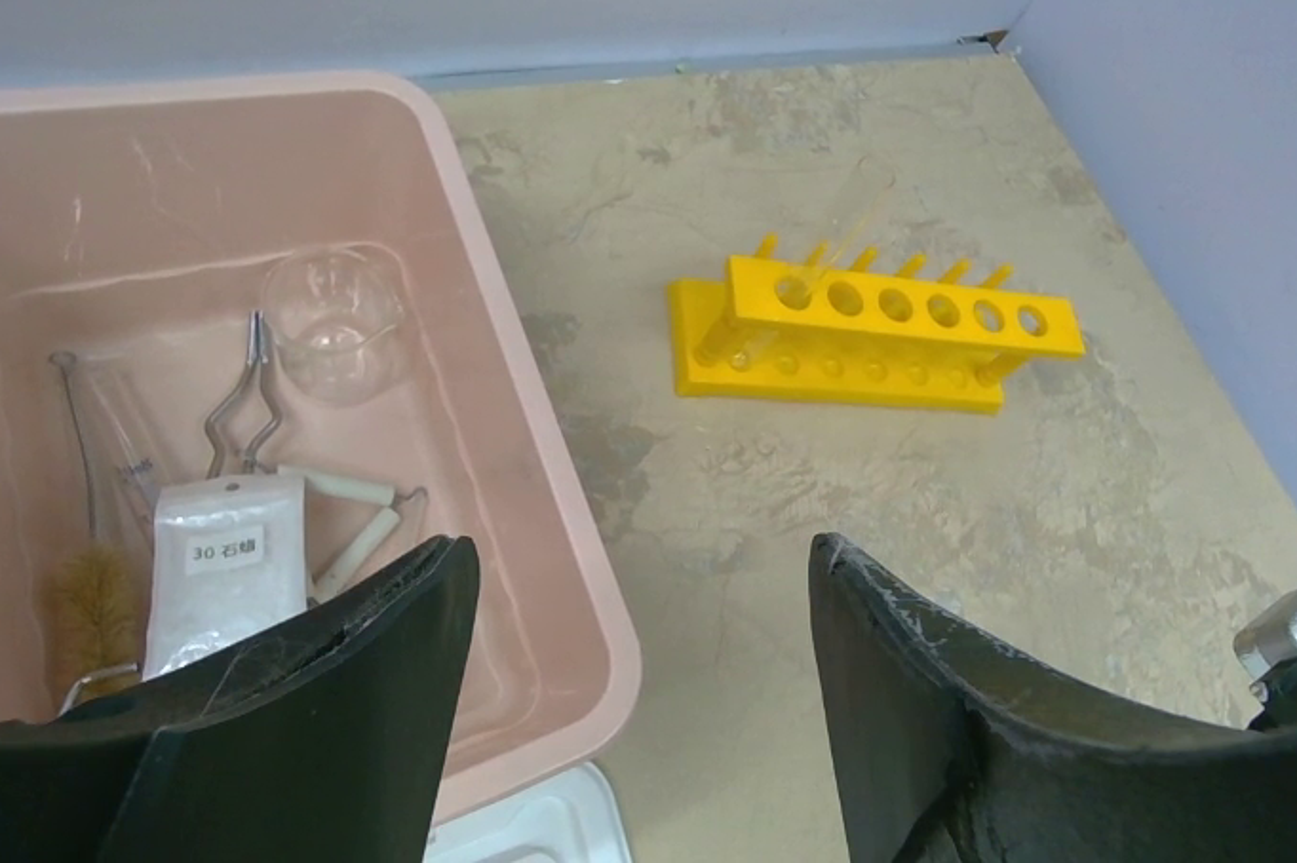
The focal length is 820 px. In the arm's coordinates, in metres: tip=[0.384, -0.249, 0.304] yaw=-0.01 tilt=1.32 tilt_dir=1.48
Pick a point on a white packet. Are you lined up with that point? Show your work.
White packet: pixel (231, 544)
Where the gripper would land if lowered vertically: (486, 724)
Offset right in the picture ≈ -0.116 m
Offset up in the picture ≈ 0.061 m
Picture right, in the arm's axes = (cos(yaw), sin(yaw)) = (cos(-0.01), sin(-0.01)) = (1.000, -0.010)
Picture up, in the arm's axes = (-sin(yaw), cos(yaw)) = (0.010, 1.000)
Move = offset right × picture right + offset up × picture up = -0.116 × (1.000, -0.010) + 0.061 × (0.010, 1.000) = (-0.115, 0.062) m
Goal = tip + move = (0.384, -0.249) + (-0.115, 0.062) = (0.269, -0.187) m
Length of the move = √((-0.115)² + 0.062²) = 0.131 m
Lined up (within 0.02 m)? 0.131 ≥ 0.02, so no
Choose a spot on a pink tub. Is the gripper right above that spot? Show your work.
Pink tub: pixel (86, 215)
Where the gripper would land if lowered vertically: (486, 724)
Offset right in the picture ≈ -0.195 m
Offset up in the picture ≈ 0.184 m
Picture right, in the arm's axes = (cos(yaw), sin(yaw)) = (cos(-0.01), sin(-0.01)) = (1.000, -0.010)
Picture up, in the arm's axes = (-sin(yaw), cos(yaw)) = (0.010, 1.000)
Move = offset right × picture right + offset up × picture up = -0.195 × (1.000, -0.010) + 0.184 × (0.010, 1.000) = (-0.193, 0.186) m
Goal = tip + move = (0.384, -0.249) + (-0.193, 0.186) = (0.191, -0.063) m
Length of the move = √((-0.193)² + 0.186²) = 0.268 m
Lined up (within 0.02 m)? 0.268 ≥ 0.02, so no
